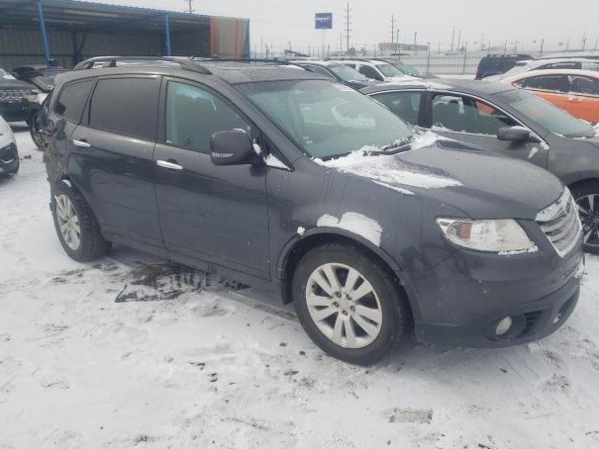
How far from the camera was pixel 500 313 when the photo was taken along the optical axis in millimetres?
2508

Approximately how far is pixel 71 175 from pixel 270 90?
2.03 meters

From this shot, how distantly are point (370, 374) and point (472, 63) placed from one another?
44.1 metres

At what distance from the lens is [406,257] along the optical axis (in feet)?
8.38

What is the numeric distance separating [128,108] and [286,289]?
6.32 ft

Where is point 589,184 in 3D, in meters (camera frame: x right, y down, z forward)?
(2.60, -0.36, 4.47)

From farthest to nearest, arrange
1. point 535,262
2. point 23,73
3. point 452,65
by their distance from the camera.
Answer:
point 452,65, point 23,73, point 535,262

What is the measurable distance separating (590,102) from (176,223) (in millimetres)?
7246

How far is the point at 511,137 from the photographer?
14.7 feet

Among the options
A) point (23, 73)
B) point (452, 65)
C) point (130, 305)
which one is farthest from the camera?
point (452, 65)

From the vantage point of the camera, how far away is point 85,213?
4291 mm

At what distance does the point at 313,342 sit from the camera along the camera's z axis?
3.19 m

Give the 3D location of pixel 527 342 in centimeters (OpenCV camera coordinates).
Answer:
(121, 63, 264)

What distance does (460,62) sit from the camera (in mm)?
42610

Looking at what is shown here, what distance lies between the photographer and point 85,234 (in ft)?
14.2

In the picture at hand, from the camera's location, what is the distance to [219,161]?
2.98 meters

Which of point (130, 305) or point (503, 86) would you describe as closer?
point (130, 305)

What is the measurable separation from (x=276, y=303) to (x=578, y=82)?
22.8 feet

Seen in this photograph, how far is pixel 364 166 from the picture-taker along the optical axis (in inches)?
114

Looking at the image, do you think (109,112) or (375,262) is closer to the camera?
(375,262)

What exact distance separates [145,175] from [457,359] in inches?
97.7

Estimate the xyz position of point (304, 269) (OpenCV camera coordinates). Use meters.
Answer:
(0.03, 0.27, 2.97)
